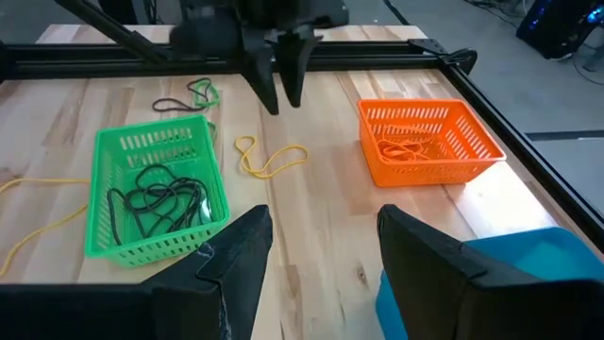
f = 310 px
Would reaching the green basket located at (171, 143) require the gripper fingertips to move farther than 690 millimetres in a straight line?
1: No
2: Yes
1
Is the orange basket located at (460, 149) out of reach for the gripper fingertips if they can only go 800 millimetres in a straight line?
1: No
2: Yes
1
